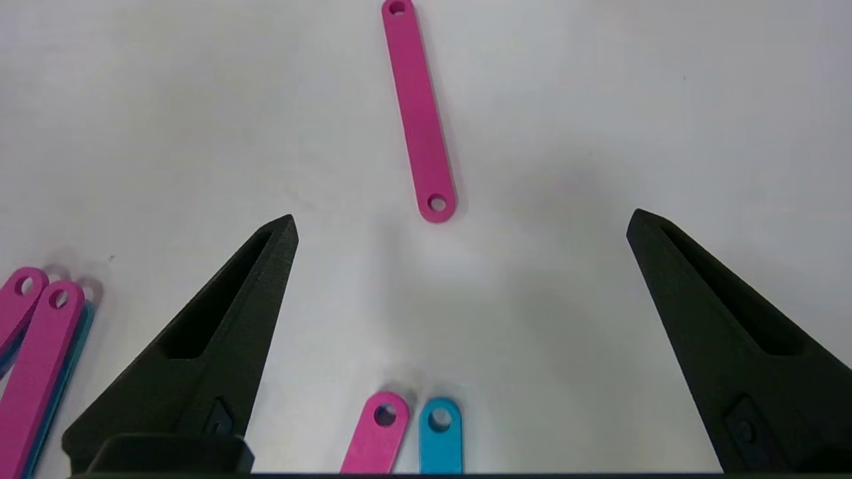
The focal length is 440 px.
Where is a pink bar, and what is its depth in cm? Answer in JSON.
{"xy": [421, 122], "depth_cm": 21.5}
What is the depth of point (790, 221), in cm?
19.8
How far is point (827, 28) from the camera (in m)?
0.218
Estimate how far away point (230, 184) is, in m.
0.224
